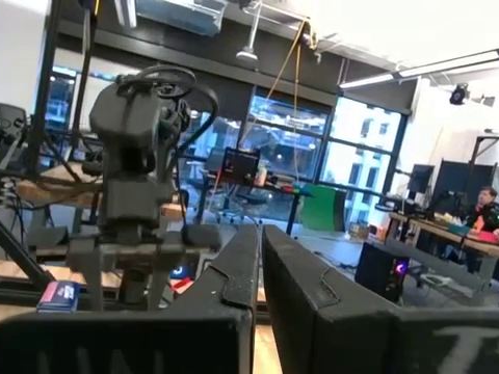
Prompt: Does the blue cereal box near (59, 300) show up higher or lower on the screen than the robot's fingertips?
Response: Lower.

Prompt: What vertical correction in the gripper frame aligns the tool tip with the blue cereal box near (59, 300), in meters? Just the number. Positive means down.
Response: 0.241

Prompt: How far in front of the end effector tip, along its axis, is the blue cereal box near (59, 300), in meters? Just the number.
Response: 0.262

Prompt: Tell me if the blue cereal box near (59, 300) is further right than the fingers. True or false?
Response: False.

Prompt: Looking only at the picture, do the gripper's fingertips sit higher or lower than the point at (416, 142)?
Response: Lower.

